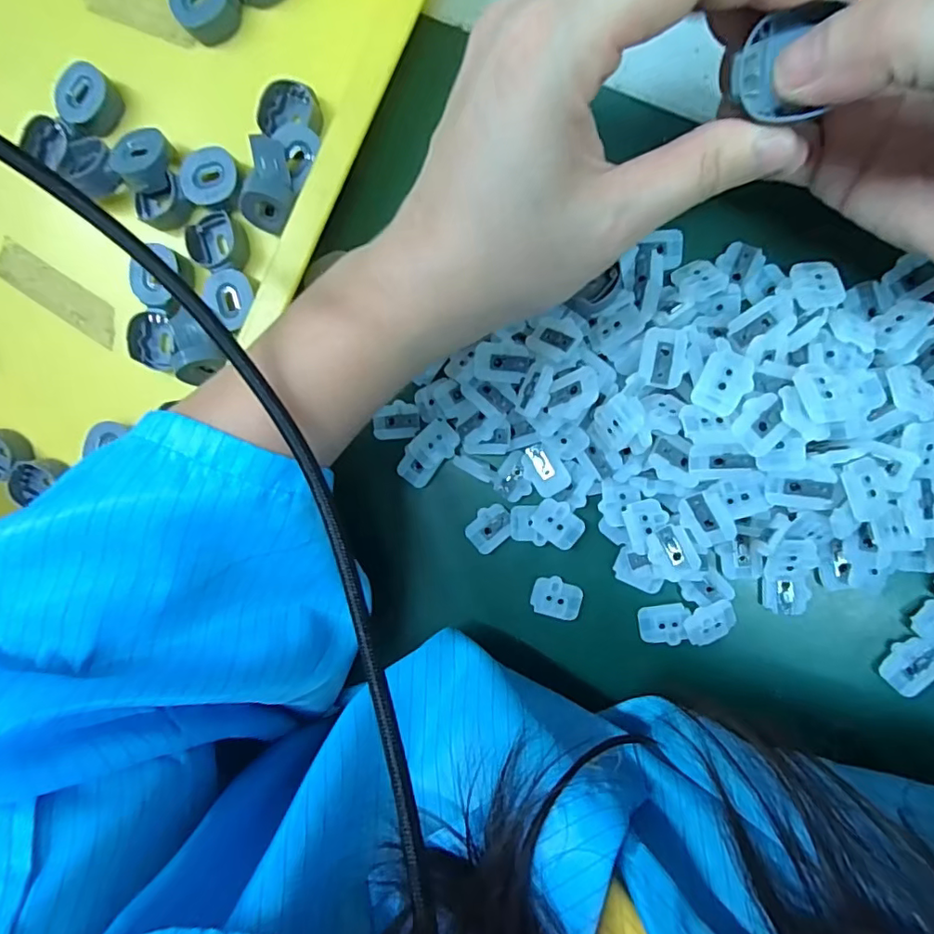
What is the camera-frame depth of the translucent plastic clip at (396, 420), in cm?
25.3
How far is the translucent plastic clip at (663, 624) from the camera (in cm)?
23.3
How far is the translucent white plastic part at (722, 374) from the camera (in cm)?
19.4
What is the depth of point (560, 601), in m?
0.240
